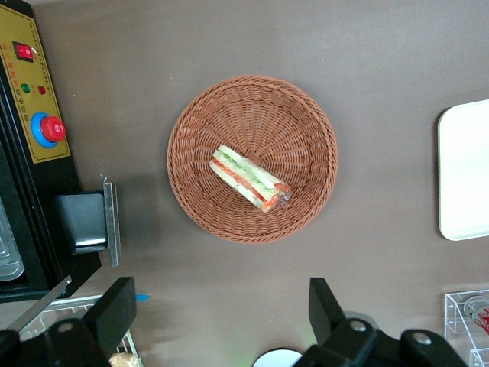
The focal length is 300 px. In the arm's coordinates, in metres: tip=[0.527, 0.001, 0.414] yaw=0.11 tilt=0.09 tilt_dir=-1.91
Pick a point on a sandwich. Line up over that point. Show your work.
Sandwich: at (250, 177)
Where the gripper would land: (245, 169)
Error right in the image ≈ 0.008 m
Error up in the image ≈ -0.010 m
Image right, in the arm's axes = (cos(yaw), sin(yaw)) = (cos(0.11), sin(0.11)) = (0.994, 0.110)
Image up, in the arm's axes = (-sin(yaw), cos(yaw)) = (-0.110, 0.994)
Move = error right * image right + error up * image up = 0.008 * (0.994, 0.110) + (-0.010) * (-0.110, 0.994) = (0.009, -0.009) m
Target = tip + move = (0.527, 0.001) + (0.009, -0.009) = (0.536, -0.008) m
Distance to move = sqrt(0.009^2 + (-0.009)^2) = 0.013 m
Lined up to begin with (within 0.02 m)? 0.013 < 0.02, so yes
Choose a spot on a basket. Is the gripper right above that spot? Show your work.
Basket: at (251, 99)
Where the gripper would land: (245, 169)
Error right in the image ≈ 0.010 m
Error up in the image ≈ 0.114 m
Image right, in the arm's axes = (cos(yaw), sin(yaw)) = (cos(0.11), sin(0.11)) = (0.994, 0.110)
Image up, in the arm's axes = (-sin(yaw), cos(yaw)) = (-0.110, 0.994)
Move = error right * image right + error up * image up = 0.010 * (0.994, 0.110) + 0.114 * (-0.110, 0.994) = (-0.003, 0.114) m
Target = tip + move = (0.527, 0.001) + (-0.003, 0.114) = (0.524, 0.115) m
Distance to move = sqrt((-0.003)^2 + 0.114^2) = 0.114 m
Lined up (within 0.02 m)? 0.114 >= 0.02, so no
